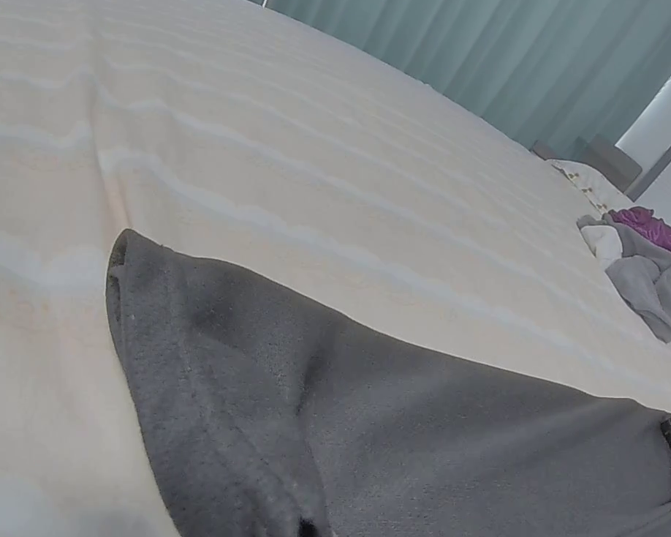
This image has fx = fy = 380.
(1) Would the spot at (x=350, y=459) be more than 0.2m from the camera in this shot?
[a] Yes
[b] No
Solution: b
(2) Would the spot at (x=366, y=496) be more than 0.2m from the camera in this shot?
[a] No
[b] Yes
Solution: a
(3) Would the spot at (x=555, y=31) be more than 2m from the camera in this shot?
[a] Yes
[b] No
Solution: b
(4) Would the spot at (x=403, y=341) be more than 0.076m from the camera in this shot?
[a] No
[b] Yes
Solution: b
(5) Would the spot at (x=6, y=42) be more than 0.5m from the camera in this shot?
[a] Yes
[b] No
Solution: b
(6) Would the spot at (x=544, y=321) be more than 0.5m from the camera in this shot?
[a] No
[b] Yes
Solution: a
